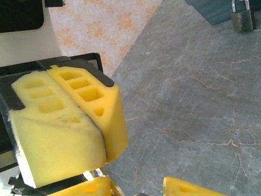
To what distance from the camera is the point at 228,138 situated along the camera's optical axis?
274 mm

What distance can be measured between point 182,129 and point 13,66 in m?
0.265

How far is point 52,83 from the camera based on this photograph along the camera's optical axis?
112 mm

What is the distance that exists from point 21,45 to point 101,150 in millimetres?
91

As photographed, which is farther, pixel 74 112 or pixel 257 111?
pixel 257 111

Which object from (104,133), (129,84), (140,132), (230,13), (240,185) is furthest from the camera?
(129,84)

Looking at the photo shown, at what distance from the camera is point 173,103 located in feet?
1.277

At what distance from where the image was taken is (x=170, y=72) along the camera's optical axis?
43.7 cm

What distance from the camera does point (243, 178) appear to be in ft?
0.781

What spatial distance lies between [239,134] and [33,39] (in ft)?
0.788

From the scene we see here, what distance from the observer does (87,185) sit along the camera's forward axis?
8.2 cm

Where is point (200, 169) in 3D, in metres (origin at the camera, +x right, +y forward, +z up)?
(0.089, 0.286, -0.092)

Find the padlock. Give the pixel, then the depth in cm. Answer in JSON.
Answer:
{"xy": [241, 14], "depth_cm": 31.4}

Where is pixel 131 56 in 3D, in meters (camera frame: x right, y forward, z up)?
(0.003, 0.617, 0.111)

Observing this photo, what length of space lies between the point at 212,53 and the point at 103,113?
319mm

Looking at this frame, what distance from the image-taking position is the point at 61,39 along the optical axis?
657 mm

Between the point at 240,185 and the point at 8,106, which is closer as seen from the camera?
the point at 8,106

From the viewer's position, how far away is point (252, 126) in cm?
25.6
